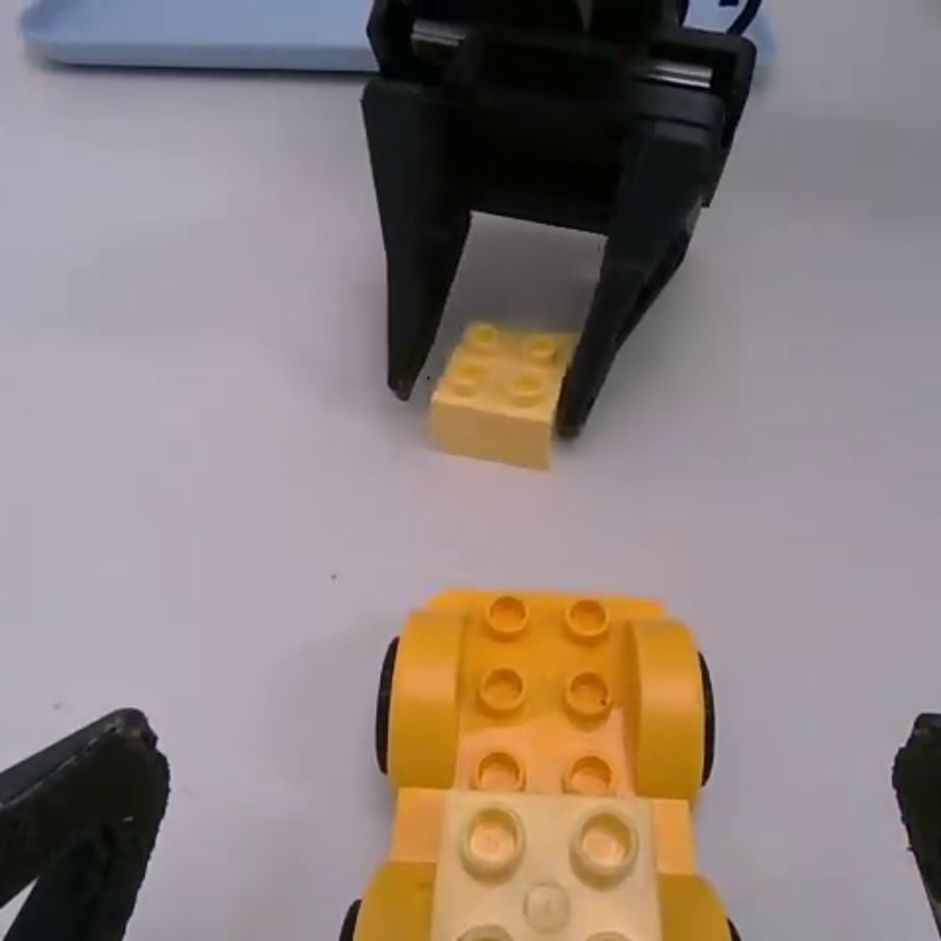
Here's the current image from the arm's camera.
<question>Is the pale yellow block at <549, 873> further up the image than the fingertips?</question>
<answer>No.</answer>
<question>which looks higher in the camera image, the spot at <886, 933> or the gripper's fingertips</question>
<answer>The gripper's fingertips.</answer>
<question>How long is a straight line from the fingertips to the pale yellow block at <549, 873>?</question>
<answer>Roughly 2.7 centimeters.</answer>
